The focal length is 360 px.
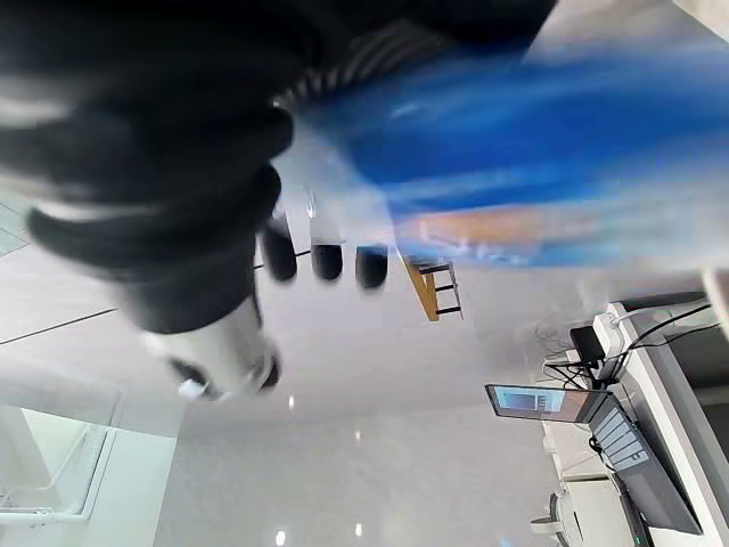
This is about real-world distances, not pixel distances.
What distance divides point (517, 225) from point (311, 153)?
0.276 feet

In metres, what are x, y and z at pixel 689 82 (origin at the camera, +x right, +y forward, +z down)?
(0.089, 0.092, -0.054)

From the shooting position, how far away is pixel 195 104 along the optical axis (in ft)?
0.302

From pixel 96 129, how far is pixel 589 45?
0.365 ft

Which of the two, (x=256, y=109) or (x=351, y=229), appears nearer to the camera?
(x=256, y=109)

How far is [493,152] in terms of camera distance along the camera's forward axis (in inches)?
3.38

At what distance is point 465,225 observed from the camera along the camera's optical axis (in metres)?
0.147

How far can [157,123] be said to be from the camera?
0.307ft

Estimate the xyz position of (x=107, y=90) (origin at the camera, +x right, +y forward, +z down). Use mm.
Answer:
(-56, 85, -47)

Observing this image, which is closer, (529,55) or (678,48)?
(529,55)

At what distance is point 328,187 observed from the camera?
15.0cm

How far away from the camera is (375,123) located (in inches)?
3.50

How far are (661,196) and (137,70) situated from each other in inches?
6.15

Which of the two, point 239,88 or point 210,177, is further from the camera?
point 210,177

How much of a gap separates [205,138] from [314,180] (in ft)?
0.190

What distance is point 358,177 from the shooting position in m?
0.143

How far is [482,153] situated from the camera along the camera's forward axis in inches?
3.43

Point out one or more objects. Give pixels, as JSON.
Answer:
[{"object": "blue blurred band", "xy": [491, 125]}]
